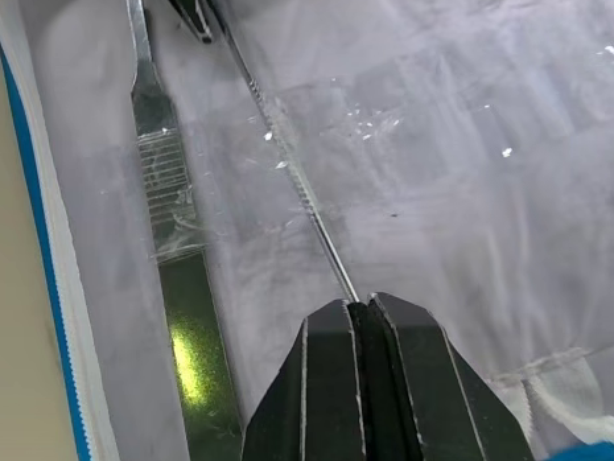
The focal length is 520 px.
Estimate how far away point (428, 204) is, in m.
0.12
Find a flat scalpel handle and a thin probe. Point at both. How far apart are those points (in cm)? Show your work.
Flat scalpel handle: pixel (181, 299), depth ≈ 11.2 cm
Thin probe: pixel (329, 247), depth ≈ 11.3 cm
Gap in the image plane ≈ 3.4 cm
Depth gap = 11.3 - 11.2 = 0.1 cm
Straight-line distance = √(gap in the image plane² + depth gap²) = √(3.4² + 0.1²) = 3.4 cm
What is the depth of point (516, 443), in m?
0.06
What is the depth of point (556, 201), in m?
0.12
